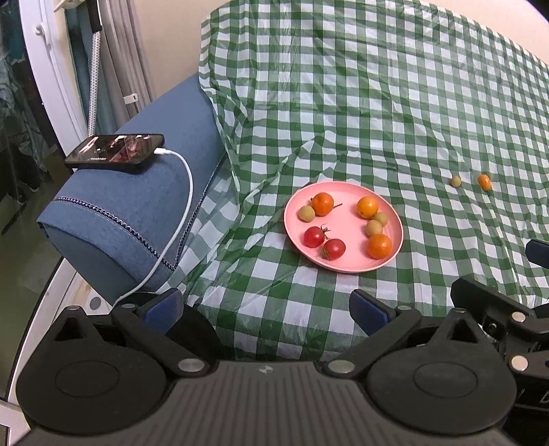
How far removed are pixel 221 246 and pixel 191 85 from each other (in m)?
0.396

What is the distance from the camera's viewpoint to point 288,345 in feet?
1.005

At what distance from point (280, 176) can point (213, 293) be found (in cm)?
28.6

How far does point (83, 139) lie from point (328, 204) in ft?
3.410

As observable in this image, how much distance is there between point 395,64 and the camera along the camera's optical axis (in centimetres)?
53.9

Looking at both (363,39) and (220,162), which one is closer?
(220,162)

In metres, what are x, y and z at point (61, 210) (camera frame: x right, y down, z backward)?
(-0.252, -0.022, -0.237)

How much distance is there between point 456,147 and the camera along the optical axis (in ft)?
1.723

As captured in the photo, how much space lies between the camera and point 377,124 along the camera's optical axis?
22.94 inches

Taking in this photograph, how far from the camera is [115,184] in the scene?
0.276 metres

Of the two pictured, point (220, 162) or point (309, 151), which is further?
point (309, 151)

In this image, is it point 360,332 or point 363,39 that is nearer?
point 360,332

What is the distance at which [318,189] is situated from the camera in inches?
18.19

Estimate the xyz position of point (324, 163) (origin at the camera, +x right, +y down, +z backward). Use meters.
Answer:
(0.127, -0.146, -0.546)

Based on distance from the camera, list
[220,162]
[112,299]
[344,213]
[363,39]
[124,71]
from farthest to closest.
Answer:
1. [124,71]
2. [363,39]
3. [220,162]
4. [344,213]
5. [112,299]

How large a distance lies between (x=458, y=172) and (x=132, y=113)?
102.1cm

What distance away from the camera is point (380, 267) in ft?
1.197

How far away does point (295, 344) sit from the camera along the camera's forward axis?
305 millimetres

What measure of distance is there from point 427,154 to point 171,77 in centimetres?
99.1

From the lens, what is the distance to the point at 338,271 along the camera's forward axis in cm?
36.0

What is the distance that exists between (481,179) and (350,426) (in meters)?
0.706

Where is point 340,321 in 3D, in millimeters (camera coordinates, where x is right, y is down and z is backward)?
(97, 124, -315)

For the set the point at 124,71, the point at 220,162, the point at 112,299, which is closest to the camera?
the point at 112,299
